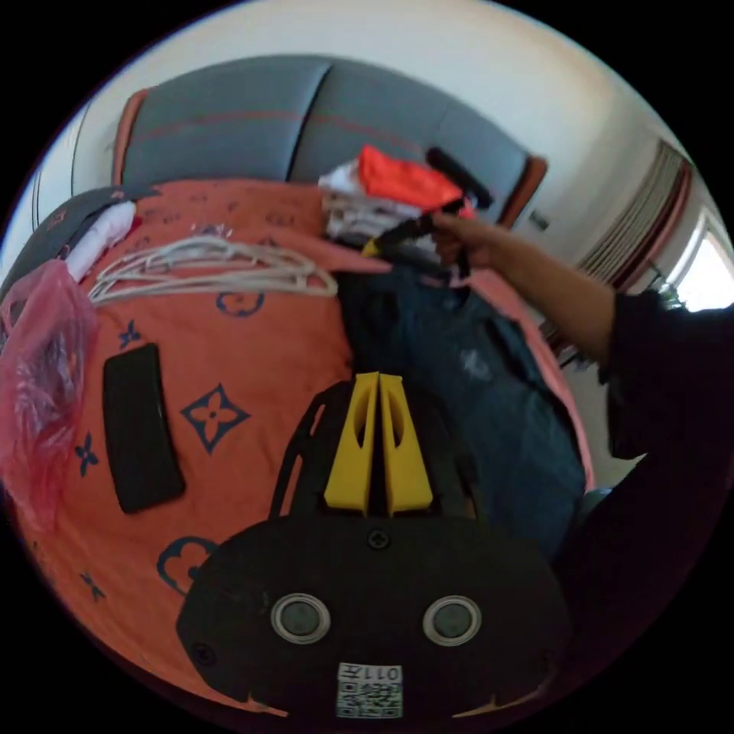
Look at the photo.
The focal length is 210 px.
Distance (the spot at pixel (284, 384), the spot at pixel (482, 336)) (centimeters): 60.8
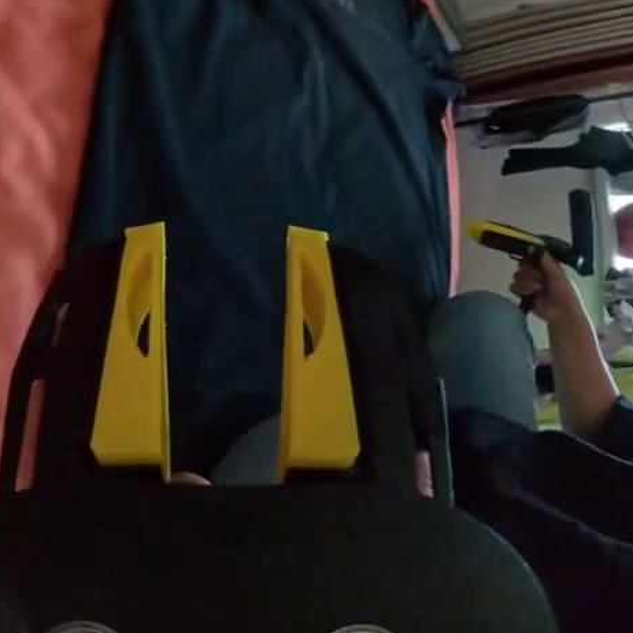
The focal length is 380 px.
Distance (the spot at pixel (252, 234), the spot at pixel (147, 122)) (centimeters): 14.7
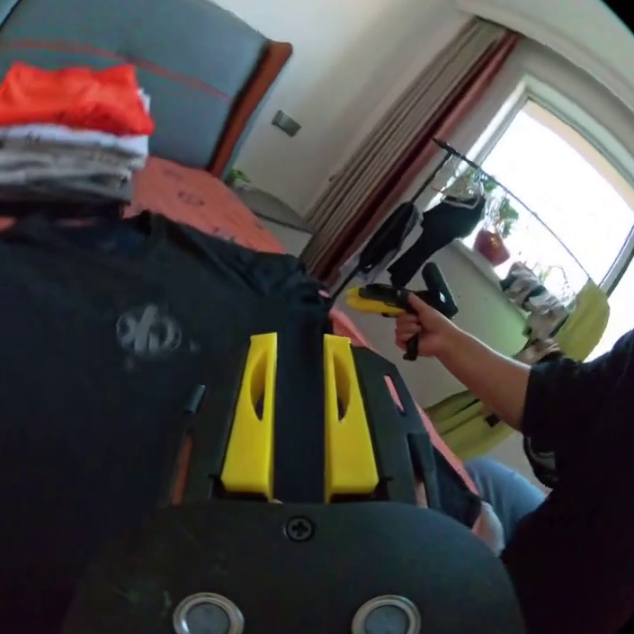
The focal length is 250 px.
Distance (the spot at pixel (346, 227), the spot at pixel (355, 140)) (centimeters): 92.2
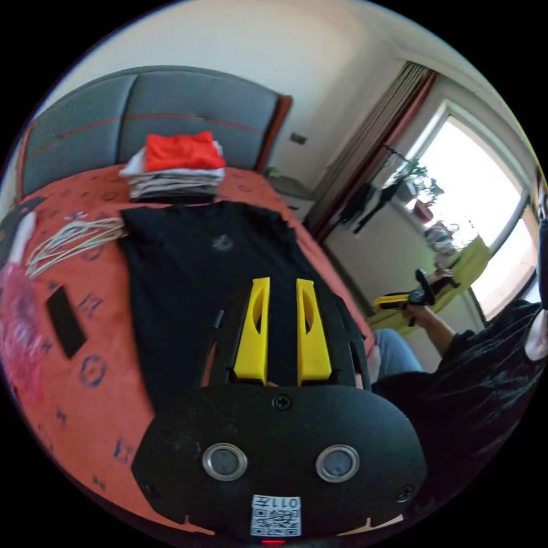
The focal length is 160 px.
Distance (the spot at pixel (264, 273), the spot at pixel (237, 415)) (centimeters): 51.1
